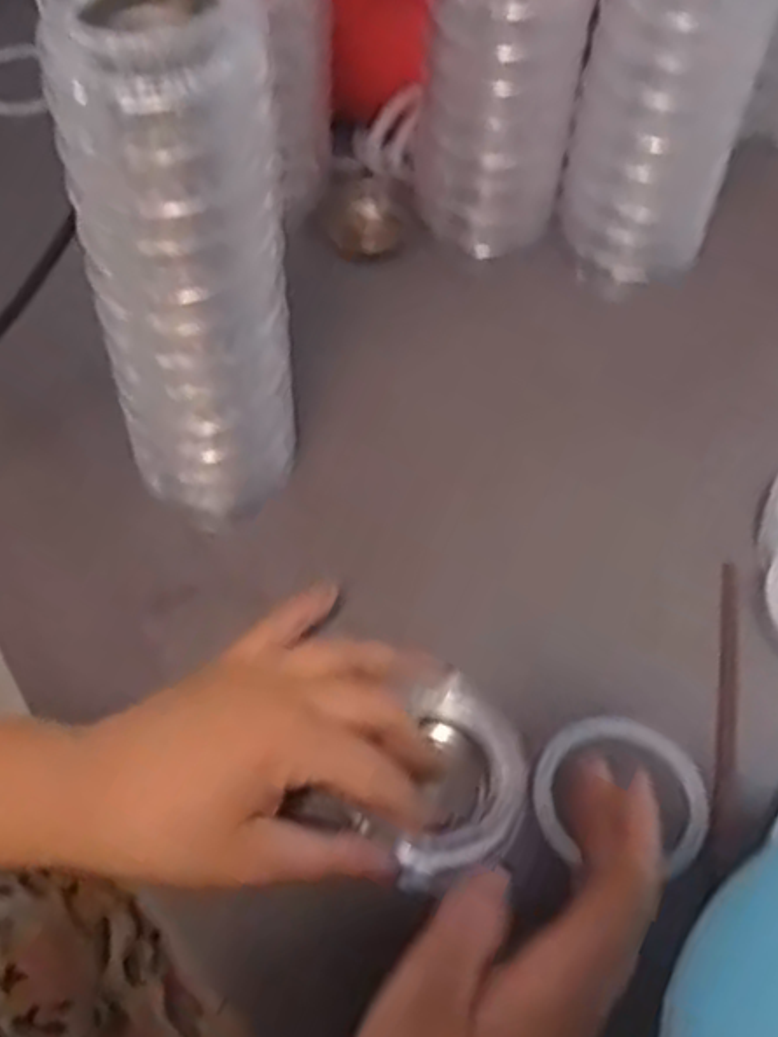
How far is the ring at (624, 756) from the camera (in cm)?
41.2
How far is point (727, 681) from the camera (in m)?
0.433
